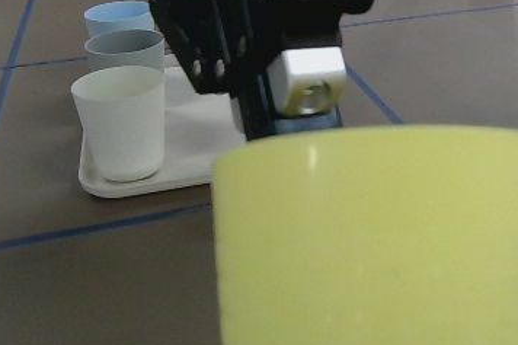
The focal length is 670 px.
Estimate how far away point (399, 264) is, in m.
0.102
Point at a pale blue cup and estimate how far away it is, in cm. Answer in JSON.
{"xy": [118, 15], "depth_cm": 76.7}
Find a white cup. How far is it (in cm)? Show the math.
Pixel: (118, 99)
Opposite edges: (117, 67), (117, 181)
Span in the image = 181 - 67 = 114 px
True span ≈ 10.1 cm
Distance from the camera = focal length * true span / span in the image = 670 * 10.1 / 114 = 59.4 cm
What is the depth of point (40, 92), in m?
0.769
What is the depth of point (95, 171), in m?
0.587
